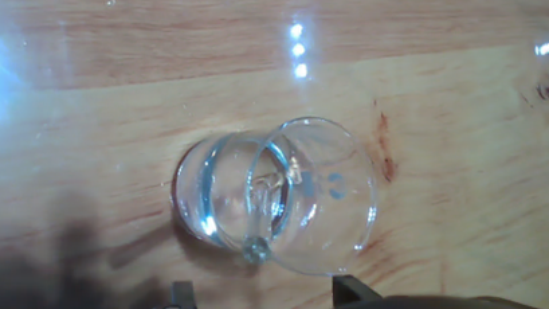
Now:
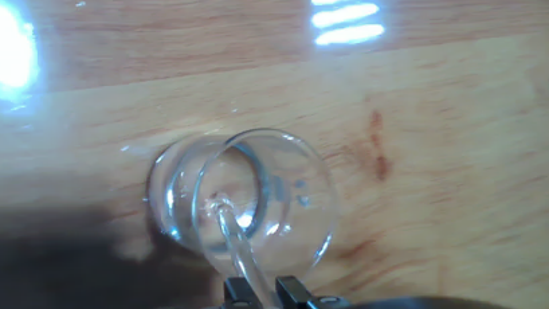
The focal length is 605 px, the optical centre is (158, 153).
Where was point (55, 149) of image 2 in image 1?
[84, 147]
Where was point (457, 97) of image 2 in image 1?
[453, 103]
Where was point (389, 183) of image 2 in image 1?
[396, 184]
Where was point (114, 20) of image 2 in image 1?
[142, 19]
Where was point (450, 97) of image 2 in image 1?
[447, 103]
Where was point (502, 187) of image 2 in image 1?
[493, 189]
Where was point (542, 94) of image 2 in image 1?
[526, 102]
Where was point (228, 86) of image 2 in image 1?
[249, 87]
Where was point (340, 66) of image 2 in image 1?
[350, 71]
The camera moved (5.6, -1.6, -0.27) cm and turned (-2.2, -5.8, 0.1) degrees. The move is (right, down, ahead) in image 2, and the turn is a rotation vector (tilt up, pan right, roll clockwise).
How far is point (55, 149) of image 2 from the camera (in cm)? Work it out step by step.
Same point in image 1: (84, 147)
Lens distortion: small
Without the rotation = (84, 147) rotated by (2.2, 5.8, -0.1) degrees = (146, 124)
Parallax in x = 146 - 55 = 91 px
Pixels from centre = 146 - 158 = -12 px
Depth = (focal length * move right - pixels from centre * move ahead) / parallax = (605 * 5.6 - (-12) * (-0.27)) / 91 = (3388 - 3.24) / 91 = 3384.76 / 91 = 37.2 cm
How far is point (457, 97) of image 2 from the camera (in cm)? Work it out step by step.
Same point in image 1: (453, 103)
Lens distortion: small
Without the rotation = (453, 103) rotated by (2.2, 5.8, -0.1) degrees = (534, 75)
Parallax in x = 534 - 457 = 77 px
Pixels from centre = 534 - 158 = 376 px
Depth = (focal length * move right - pixels from centre * move ahead) / parallax = (605 * 5.6 - 376 * (-0.27)) / 77 = (3388 - (-101.52)) / 77 = 3489.52 / 77 = 45.3 cm
